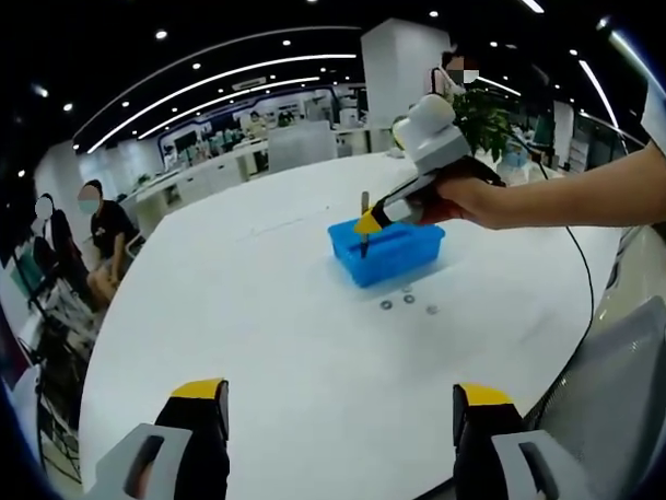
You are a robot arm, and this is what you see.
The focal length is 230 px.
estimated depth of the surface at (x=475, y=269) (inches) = 13.2
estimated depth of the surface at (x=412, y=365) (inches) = 8.9
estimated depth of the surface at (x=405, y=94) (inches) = 88.5
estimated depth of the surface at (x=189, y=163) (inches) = 157.4
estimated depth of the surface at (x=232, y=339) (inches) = 11.5
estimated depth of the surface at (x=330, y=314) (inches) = 12.2
